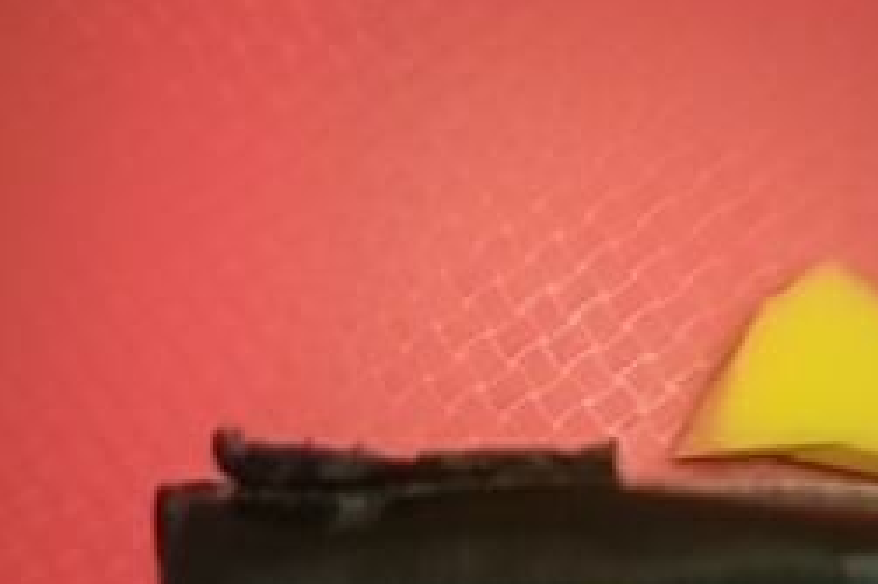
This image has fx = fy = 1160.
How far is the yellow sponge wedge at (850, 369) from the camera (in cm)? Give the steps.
True size ~ 3.9 cm
Edges: (841, 468), (860, 277)
Size in pixels = sqrt((860 - 841)**2 + (468 - 277)**2) = 192 px
Depth = focal length * true size / size in pixels = 1160 * 3.9 / 192 = 23.6 cm
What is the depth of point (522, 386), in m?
0.254
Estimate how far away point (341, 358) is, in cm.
25.3
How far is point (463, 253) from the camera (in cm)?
25.6
